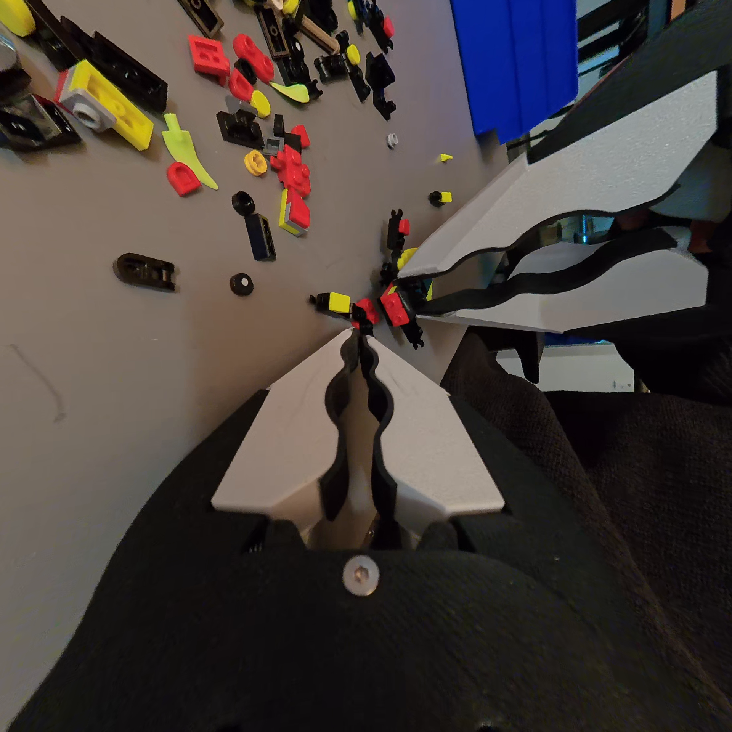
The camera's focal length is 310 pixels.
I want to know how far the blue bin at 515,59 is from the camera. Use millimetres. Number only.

309

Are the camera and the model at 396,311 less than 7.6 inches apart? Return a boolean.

True

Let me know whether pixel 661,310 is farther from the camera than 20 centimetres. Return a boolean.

False

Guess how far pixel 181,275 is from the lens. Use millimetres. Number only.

96

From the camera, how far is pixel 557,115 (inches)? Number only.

157.7

